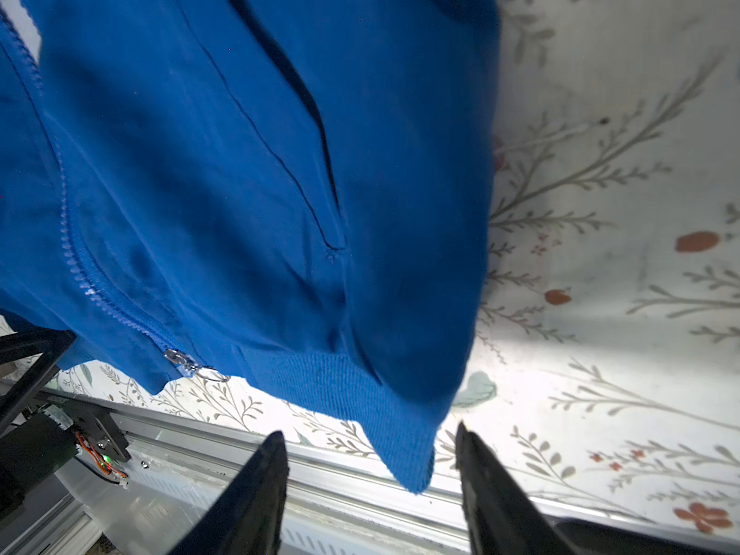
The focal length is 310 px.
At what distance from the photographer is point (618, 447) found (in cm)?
11.4

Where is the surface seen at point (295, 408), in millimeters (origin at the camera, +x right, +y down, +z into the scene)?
(-44, 72, 186)

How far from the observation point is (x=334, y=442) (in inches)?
7.30

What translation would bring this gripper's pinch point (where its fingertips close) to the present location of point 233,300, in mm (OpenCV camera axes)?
(-53, -42, 20)

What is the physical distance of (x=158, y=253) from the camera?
0.373 feet

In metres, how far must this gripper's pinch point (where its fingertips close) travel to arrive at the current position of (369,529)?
0.158

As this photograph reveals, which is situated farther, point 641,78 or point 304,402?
point 304,402

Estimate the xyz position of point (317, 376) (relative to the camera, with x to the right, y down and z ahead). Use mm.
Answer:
(-22, 39, 135)

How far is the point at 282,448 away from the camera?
0.087 meters

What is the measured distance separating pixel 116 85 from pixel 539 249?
151 mm

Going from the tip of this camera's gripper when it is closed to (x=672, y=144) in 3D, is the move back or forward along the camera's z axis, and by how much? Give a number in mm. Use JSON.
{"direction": "back", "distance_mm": 20}

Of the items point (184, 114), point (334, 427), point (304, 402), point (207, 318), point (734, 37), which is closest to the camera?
point (734, 37)

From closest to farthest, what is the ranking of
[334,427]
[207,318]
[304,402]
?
[207,318] < [304,402] < [334,427]

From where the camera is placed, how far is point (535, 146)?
0.087 meters

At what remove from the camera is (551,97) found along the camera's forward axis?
81mm

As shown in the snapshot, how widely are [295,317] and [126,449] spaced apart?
1.199 feet

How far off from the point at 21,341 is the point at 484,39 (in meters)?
0.317

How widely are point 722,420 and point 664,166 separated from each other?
3.15 inches

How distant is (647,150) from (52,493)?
2.922 feet

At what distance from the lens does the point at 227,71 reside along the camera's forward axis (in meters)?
0.090

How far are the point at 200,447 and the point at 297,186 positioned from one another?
26.4 centimetres

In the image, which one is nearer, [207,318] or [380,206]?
[380,206]

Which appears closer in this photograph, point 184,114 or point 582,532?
point 184,114

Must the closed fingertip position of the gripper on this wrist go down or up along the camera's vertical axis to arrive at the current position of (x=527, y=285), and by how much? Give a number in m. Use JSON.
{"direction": "up", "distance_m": 0.047}

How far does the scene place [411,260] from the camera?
89mm

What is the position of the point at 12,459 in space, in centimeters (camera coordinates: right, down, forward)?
(-36.6, 17.4, 33.2)

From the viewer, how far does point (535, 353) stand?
11.2 centimetres
